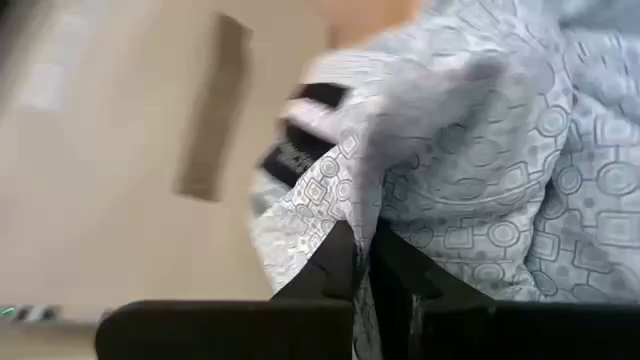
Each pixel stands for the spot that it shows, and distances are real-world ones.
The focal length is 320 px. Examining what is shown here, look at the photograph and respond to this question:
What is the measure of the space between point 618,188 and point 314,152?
0.315 feet

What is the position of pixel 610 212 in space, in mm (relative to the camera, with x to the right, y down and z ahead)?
(88, 9, 98)

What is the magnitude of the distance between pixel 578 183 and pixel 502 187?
0.088ft

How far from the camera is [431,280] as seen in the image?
67 mm

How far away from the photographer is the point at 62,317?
0.457 ft

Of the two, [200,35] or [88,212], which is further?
[200,35]

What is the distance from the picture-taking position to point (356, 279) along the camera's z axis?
2.95 inches

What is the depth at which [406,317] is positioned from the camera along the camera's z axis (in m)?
0.062

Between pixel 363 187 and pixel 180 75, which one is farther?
pixel 180 75

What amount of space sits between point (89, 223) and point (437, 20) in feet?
0.581

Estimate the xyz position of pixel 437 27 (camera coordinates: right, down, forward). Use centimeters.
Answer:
(4.1, -5.5, 11.4)

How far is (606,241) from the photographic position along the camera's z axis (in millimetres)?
99

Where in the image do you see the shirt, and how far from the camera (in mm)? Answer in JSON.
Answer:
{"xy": [372, 204], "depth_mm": 94}

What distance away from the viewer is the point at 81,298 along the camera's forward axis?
145 millimetres

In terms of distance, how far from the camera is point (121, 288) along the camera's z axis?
0.511ft

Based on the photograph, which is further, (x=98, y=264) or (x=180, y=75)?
(x=180, y=75)

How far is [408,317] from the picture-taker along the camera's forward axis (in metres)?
0.061

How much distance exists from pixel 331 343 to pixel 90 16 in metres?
0.222
